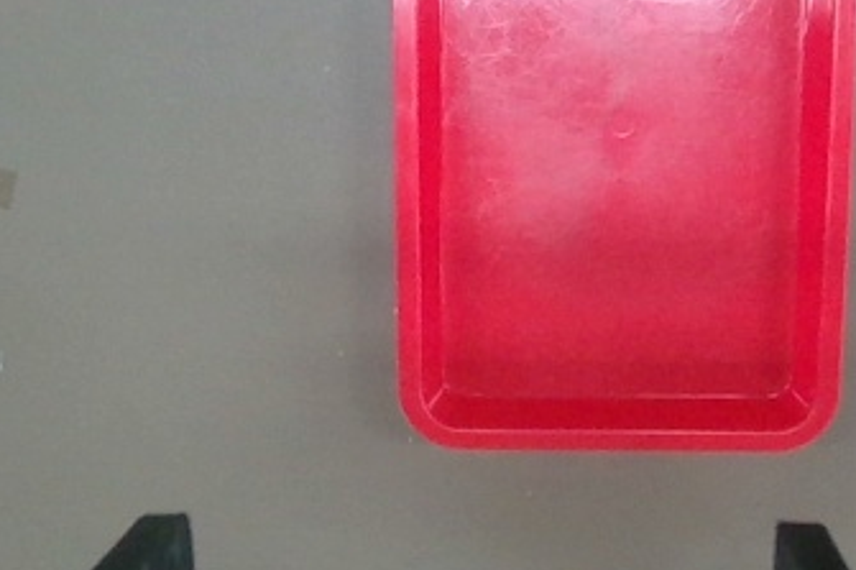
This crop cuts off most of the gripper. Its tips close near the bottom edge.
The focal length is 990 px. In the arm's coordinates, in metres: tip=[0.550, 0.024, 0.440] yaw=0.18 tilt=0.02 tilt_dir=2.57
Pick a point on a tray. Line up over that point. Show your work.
Tray: pixel (617, 182)
Spot straight below the gripper: (545, 207)
Offset right in the image: about 0.044 m
Offset up in the image: about 0.014 m
Image right, in the arm's axes = (cos(yaw), sin(yaw)) = (cos(0.18), sin(0.18)) = (0.984, 0.179)
Image up, in the arm's axes = (-sin(yaw), cos(yaw)) = (-0.179, 0.984)
Move = offset right * image right + offset up * image up = 0.044 * (0.984, 0.179) + 0.014 * (-0.179, 0.984) = (0.041, 0.022) m
Goal = tip + move = (0.550, 0.024) + (0.041, 0.022) = (0.591, 0.046) m
Distance to move = sqrt(0.041^2 + 0.022^2) = 0.047 m
Lined up before moving (within 0.02 m)? 0.047 >= 0.02, so no
